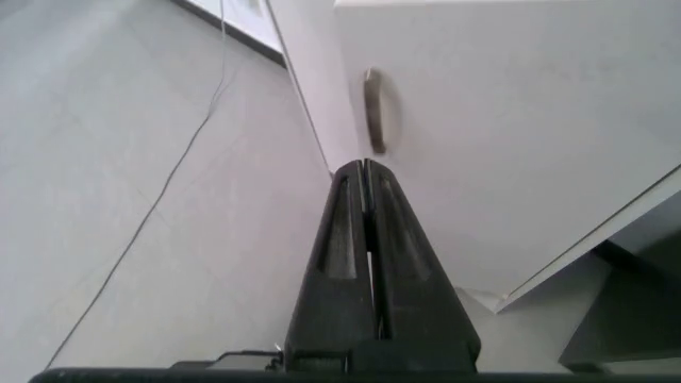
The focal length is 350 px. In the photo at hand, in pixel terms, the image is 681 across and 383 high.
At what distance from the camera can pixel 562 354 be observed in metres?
0.839

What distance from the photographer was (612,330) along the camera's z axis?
697 mm

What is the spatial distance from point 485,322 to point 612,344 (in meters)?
0.290

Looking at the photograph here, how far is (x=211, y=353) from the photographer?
954 mm

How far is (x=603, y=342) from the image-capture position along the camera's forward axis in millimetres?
695

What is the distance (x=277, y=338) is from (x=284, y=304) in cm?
9.1

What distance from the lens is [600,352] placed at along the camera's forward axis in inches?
26.72

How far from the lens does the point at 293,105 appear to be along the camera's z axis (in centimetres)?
124.2

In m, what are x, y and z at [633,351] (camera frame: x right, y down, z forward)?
(0.502, 0.271, 0.580)

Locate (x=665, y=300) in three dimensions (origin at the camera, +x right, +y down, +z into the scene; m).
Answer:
(0.565, 0.188, 0.590)

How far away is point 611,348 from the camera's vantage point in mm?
654

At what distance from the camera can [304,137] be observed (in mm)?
1149
